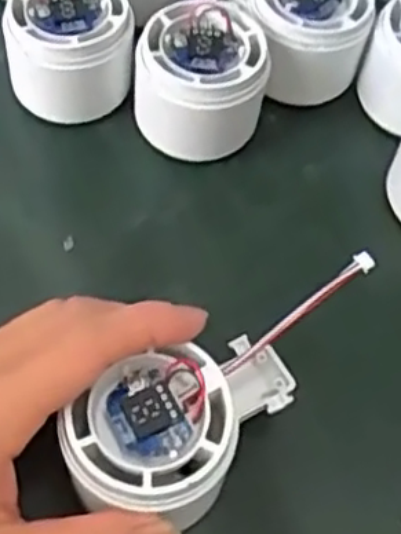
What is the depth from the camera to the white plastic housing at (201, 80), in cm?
39.0
